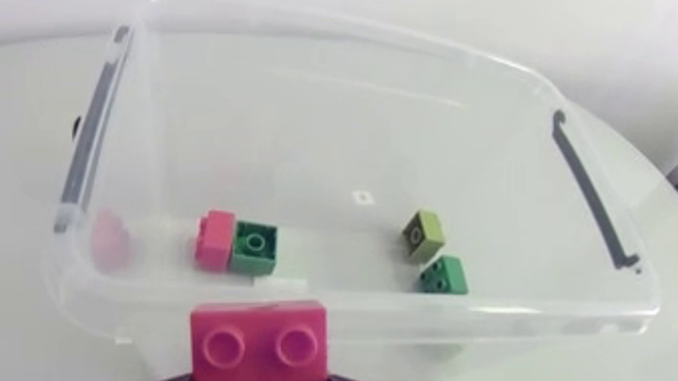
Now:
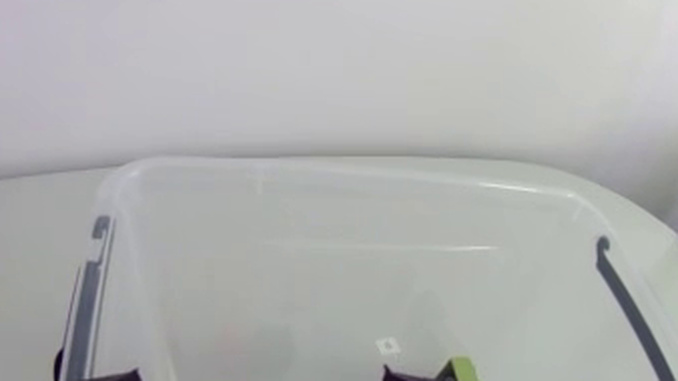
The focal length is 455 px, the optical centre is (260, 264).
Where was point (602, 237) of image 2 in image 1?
[559, 111]
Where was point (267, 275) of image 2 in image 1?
[255, 100]
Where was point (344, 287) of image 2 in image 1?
[321, 120]
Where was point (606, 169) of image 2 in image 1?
[602, 100]
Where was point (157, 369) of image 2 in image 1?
[154, 188]
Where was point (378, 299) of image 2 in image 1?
[352, 137]
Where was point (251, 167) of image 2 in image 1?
[248, 4]
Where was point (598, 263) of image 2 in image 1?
[554, 133]
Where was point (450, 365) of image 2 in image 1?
[417, 217]
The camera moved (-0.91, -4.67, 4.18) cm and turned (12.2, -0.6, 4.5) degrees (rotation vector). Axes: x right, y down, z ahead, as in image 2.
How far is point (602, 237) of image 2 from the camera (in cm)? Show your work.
Same point in image 1: (559, 111)
Lens distortion: too large to triangulate
Depth by eye: about 21.8 cm
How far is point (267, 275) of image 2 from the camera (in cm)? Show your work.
Same point in image 1: (255, 100)
Lens distortion: too large to triangulate
Depth by eye: about 23.7 cm
